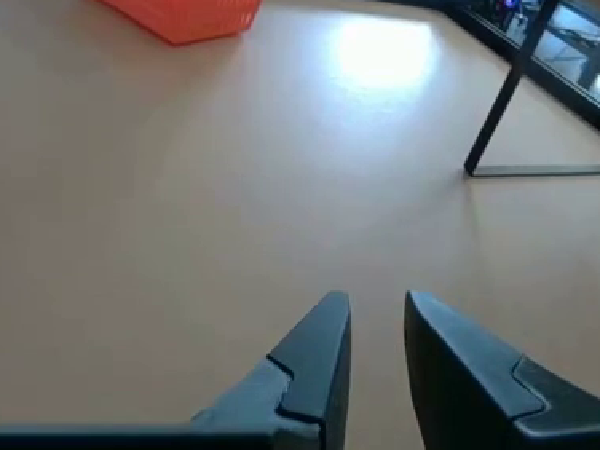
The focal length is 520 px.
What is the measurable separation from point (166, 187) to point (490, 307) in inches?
7.35

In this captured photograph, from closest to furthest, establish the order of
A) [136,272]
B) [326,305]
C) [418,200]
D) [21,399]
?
[326,305] → [21,399] → [136,272] → [418,200]

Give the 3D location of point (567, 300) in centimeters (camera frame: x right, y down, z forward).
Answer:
(15.7, 4.4, 29.5)

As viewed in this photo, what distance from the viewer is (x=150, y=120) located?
0.336 meters

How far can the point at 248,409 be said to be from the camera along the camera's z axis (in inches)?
2.43

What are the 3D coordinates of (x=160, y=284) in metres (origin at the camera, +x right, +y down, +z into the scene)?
(-0.061, 0.027, 0.238)

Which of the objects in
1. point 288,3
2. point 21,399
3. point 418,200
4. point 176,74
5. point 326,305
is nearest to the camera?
point 326,305

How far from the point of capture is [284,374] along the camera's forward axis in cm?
7.0

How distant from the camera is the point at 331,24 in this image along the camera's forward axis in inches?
21.94

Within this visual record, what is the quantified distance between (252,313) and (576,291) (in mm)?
200

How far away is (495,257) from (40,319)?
0.792 feet

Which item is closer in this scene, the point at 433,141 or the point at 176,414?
the point at 176,414

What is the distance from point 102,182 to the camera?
281mm

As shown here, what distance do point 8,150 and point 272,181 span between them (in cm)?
13.9

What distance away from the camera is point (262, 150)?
34.1cm

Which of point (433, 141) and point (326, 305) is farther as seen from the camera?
point (433, 141)

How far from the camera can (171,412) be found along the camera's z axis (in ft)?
0.633

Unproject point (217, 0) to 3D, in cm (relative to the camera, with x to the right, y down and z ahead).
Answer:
(-6.4, -17.6, 42.1)

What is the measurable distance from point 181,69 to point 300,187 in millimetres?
152

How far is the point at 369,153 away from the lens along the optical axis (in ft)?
1.212

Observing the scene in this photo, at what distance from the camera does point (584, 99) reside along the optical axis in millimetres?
530

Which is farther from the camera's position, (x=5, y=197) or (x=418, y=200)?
(x=418, y=200)

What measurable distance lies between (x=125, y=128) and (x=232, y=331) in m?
0.160
